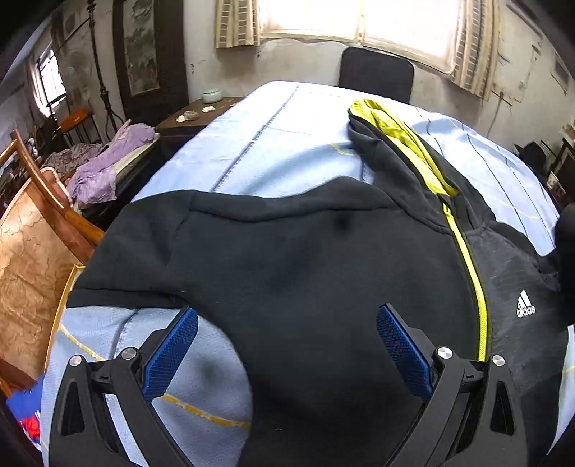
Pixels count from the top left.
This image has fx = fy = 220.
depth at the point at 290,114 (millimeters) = 340
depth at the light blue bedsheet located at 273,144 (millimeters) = 272
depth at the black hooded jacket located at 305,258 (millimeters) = 160
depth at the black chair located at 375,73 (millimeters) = 851
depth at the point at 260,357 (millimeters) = 119
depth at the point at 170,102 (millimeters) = 1056
